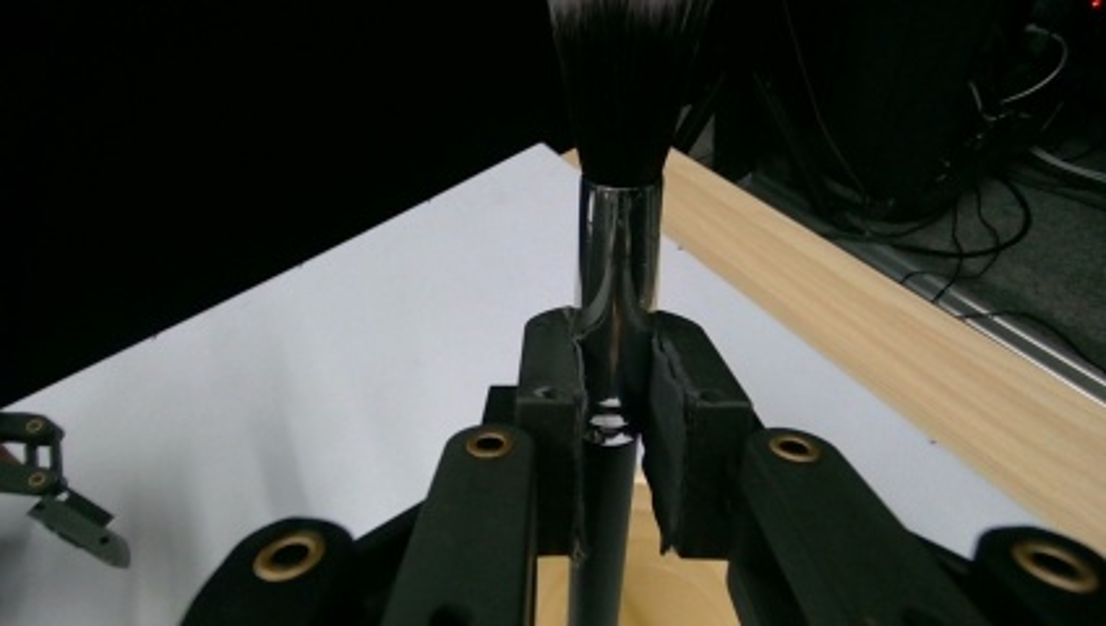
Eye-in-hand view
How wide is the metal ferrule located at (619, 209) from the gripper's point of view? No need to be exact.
0.01 m
